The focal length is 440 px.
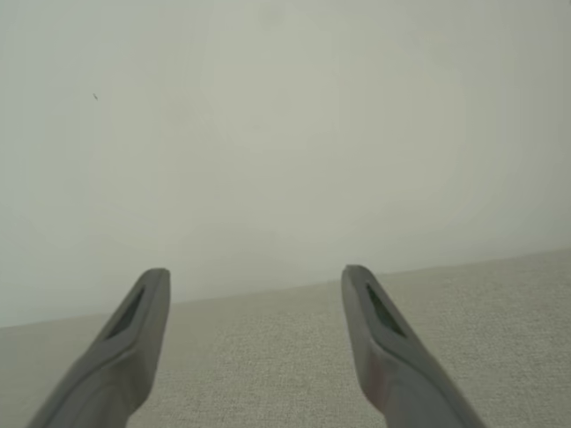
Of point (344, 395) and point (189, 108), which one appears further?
point (189, 108)

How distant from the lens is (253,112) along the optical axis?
56.7cm

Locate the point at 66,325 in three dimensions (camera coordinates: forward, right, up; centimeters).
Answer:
(52.1, -27.5, -13.9)

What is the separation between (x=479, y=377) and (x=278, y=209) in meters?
0.378

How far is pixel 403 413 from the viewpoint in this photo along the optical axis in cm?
7.2

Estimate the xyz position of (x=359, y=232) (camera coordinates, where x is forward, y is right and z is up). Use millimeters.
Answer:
(595, 100, -26)

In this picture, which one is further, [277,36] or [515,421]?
[277,36]

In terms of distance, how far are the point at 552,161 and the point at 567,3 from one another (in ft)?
0.537

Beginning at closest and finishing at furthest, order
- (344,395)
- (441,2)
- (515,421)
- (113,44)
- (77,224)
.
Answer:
(515,421) < (344,395) < (441,2) < (113,44) < (77,224)

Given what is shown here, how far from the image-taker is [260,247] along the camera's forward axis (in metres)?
0.629

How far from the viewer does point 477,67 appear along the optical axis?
507 millimetres

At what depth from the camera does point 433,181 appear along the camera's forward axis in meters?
0.555

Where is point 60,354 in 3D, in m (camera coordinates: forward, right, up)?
(0.434, -0.238, -0.147)

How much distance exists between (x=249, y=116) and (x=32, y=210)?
38.7cm

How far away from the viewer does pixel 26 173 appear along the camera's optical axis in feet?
2.145

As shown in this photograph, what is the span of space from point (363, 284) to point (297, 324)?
0.939ft

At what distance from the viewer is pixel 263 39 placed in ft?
1.762

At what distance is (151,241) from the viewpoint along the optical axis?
0.656 m

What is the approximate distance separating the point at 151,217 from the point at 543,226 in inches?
20.85

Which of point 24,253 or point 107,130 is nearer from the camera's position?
point 107,130

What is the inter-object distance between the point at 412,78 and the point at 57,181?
0.514 m

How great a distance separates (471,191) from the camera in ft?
1.811

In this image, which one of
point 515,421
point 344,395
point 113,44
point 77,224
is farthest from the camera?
point 77,224
